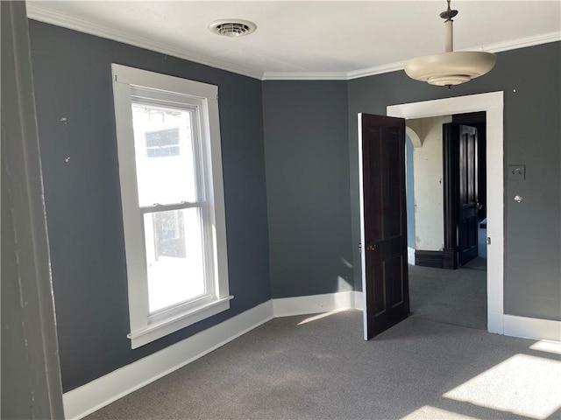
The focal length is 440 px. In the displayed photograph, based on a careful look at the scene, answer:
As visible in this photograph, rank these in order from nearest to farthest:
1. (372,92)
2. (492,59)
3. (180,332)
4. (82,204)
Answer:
(492,59), (82,204), (180,332), (372,92)

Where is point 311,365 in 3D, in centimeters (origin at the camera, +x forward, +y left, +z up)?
(354, -25, -125)

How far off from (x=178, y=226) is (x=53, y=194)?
1167 mm

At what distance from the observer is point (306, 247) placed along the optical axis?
479cm

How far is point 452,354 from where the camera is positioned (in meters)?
3.62

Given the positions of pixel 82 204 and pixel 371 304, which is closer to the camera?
pixel 82 204

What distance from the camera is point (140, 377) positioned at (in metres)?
3.31

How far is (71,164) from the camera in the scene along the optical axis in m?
2.84

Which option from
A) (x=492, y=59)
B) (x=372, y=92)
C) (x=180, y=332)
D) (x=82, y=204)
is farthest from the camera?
(x=372, y=92)

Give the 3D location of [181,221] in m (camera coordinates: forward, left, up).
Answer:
(3.77, 0.85, -0.10)

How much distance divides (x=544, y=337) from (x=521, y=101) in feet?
6.71

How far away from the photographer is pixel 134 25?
118 inches

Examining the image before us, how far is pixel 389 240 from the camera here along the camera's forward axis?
432cm

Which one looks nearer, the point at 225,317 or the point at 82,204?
the point at 82,204

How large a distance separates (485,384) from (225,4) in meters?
3.09

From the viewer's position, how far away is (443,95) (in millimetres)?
4180

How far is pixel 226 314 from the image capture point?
4121 mm

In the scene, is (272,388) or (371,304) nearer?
(272,388)

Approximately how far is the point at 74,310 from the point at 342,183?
9.71 ft

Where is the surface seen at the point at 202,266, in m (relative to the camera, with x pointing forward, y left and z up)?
(3.98, 0.70, -0.51)

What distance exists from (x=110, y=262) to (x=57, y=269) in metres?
0.39

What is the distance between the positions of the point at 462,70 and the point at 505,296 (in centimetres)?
269

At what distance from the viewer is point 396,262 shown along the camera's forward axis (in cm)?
444
